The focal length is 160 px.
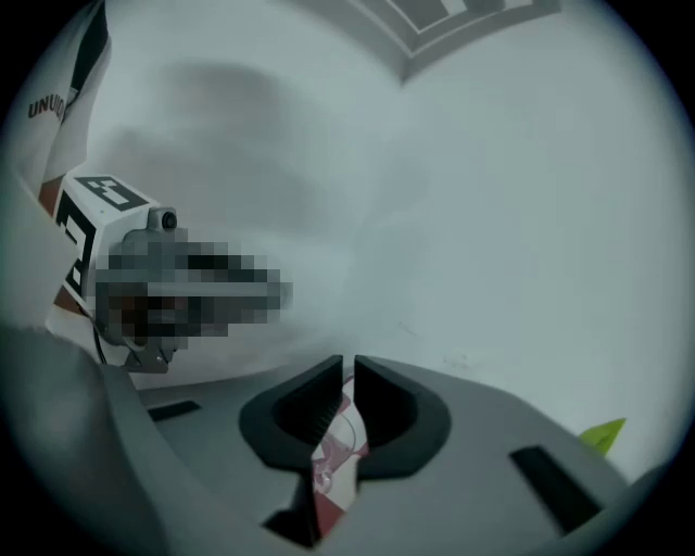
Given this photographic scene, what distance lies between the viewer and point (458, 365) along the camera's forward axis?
287 millimetres

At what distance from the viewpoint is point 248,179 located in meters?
0.273

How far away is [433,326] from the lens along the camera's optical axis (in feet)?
1.105

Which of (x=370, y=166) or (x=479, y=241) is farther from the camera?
(x=370, y=166)

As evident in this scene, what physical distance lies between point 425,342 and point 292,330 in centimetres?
36.9

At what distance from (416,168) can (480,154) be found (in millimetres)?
158

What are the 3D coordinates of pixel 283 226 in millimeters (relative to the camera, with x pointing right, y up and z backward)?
(-148, 113, -357)

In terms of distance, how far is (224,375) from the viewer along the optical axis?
14.06 inches

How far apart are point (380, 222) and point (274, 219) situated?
28.0 centimetres

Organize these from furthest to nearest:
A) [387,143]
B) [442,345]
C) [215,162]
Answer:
[387,143] → [442,345] → [215,162]

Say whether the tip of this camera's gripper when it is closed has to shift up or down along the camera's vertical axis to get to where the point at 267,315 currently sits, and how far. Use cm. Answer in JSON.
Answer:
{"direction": "down", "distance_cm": 5.3}

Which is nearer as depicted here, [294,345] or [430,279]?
[430,279]

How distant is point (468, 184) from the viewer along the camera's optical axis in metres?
0.275

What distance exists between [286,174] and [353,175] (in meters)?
0.193

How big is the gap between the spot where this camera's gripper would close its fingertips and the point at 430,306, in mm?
309

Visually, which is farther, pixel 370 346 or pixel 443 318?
pixel 370 346

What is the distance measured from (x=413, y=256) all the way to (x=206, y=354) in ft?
1.880

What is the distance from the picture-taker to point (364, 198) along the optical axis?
1.540 feet

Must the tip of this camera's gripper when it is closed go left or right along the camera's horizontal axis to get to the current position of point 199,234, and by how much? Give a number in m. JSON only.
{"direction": "left", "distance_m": 0.283}

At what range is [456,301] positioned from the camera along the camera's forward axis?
0.305m

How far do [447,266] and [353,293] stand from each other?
284 mm

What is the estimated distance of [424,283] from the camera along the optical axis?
1.177ft

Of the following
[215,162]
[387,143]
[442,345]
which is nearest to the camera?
[215,162]

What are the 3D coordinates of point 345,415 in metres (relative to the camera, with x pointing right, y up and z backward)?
(-0.004, -0.274, -0.262)

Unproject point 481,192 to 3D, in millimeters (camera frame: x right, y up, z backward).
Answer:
(273, 168, -258)

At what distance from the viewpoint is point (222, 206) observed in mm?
262

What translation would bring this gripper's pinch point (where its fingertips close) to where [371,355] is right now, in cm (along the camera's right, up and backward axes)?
(7.7, -18.1, -33.8)
